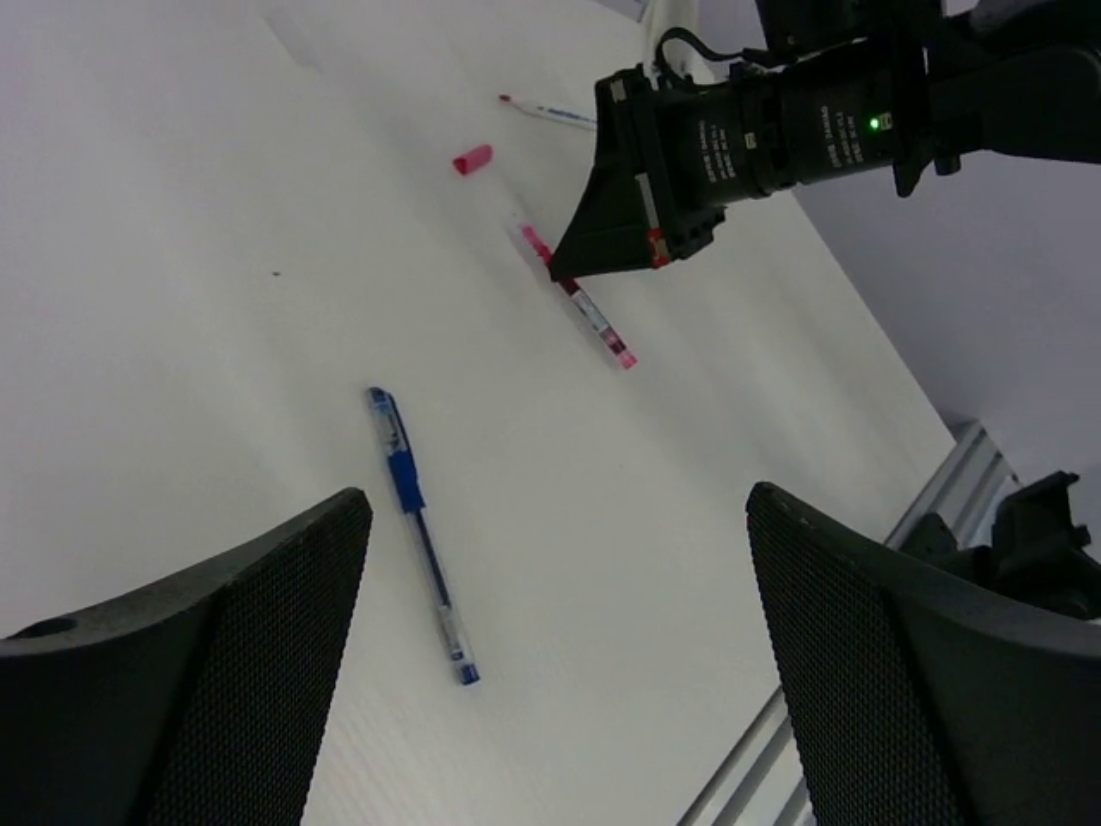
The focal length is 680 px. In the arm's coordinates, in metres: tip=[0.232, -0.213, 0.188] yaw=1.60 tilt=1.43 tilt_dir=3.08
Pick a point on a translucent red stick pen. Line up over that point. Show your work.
Translucent red stick pen: at (572, 288)
Going straight down, the gripper lands at: (333, 643)
Gap right in the image ≈ 0.117 m
Gap up in the image ≈ 0.240 m
Image right, in the arm's axes = (cos(yaw), sin(yaw)) = (cos(1.60), sin(1.60)) = (-0.029, 1.000)
Image up, in the arm's axes = (-sin(yaw), cos(yaw)) = (-1.000, -0.029)
Move = gap right × image right + gap up × image up = 0.117 × (-0.029, 1.000) + 0.240 × (-1.000, -0.029) = (-0.243, 0.110) m
New position = tip + move = (0.232, -0.213) + (-0.243, 0.110) = (-0.011, -0.103) m
Length of the move = √((-0.243)² + 0.110²) = 0.267 m
Lined up already (within 0.02 m)? 0.267 ≥ 0.02, so no
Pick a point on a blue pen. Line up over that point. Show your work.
Blue pen: at (396, 439)
Going straight down, the gripper lands at: (333, 643)
Gap right in the image ≈ 0.014 m
Gap up in the image ≈ 0.098 m
Image right, in the arm's axes = (cos(yaw), sin(yaw)) = (cos(1.60), sin(1.60)) = (-0.029, 1.000)
Image up, in the arm's axes = (-sin(yaw), cos(yaw)) = (-1.000, -0.029)
Move = gap right × image right + gap up × image up = 0.014 × (-0.029, 1.000) + 0.098 × (-1.000, -0.029) = (-0.098, 0.011) m
New position = tip + move = (0.232, -0.213) + (-0.098, 0.011) = (0.134, -0.202) m
Length of the move = √((-0.098)² + 0.011²) = 0.099 m
Lined up already (within 0.02 m)? 0.099 ≥ 0.02, so no
